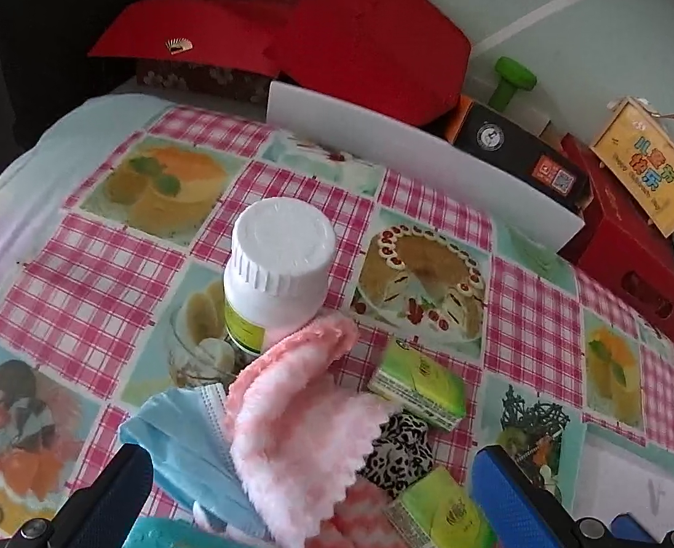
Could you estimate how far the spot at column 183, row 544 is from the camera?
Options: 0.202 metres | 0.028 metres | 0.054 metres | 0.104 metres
0.104 metres

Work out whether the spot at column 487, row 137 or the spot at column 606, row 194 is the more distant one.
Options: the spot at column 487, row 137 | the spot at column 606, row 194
the spot at column 606, row 194

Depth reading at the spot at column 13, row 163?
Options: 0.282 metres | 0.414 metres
0.282 metres

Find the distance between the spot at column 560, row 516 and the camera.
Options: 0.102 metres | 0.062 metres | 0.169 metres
0.062 metres

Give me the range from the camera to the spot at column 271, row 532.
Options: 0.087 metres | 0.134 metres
0.134 metres

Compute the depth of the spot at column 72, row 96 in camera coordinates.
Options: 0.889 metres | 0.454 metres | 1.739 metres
0.454 metres

